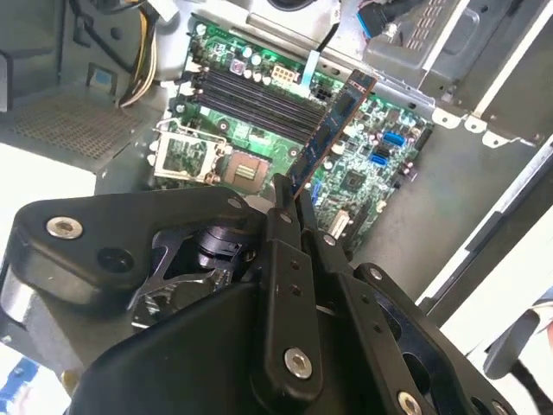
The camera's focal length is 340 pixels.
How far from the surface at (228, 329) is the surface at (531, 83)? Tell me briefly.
Just about 283 mm.
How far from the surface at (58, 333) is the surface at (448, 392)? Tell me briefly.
Just about 86 mm.
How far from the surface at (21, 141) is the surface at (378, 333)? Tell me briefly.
Just about 229 mm.
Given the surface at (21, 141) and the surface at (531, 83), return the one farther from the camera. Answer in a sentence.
My answer is the surface at (531, 83).
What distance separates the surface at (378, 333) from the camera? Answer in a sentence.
The camera is 80 mm from the surface at (378, 333).
